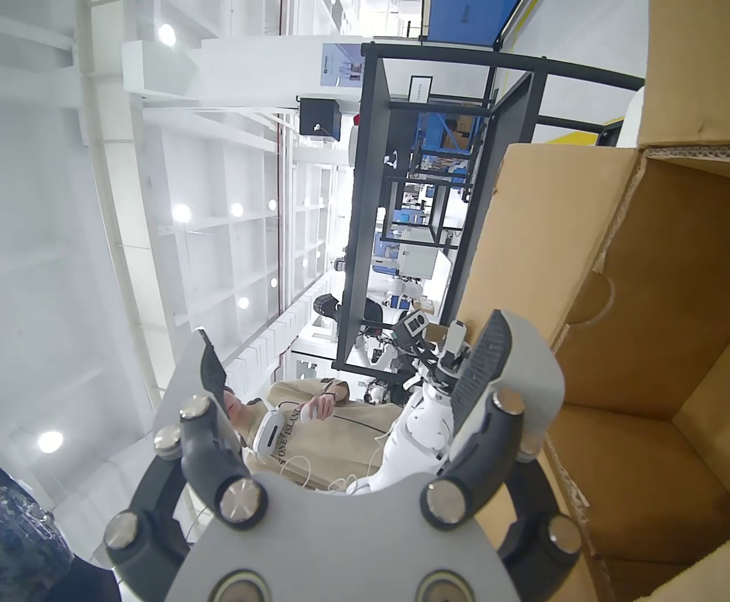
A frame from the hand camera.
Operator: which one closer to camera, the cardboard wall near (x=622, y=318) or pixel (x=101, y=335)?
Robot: cardboard wall near (x=622, y=318)
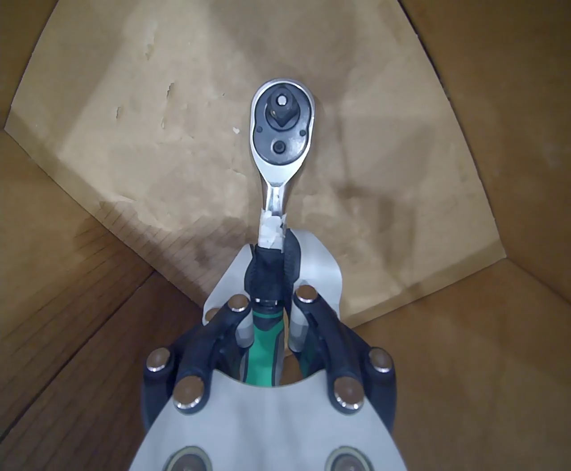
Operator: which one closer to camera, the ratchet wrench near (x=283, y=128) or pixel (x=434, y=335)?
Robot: ratchet wrench near (x=283, y=128)
